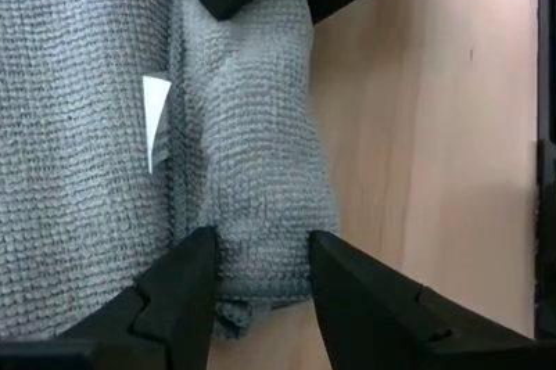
How far left/right, up/down and in/out from the fingertips is the small white tag near <155, 118>? Reply in plain English.
Answer: I can touch the small white tag near <155, 118> with my fingertips by moving 2.5 centimeters left, 3.2 centimeters up and 0.1 centimeters forward.
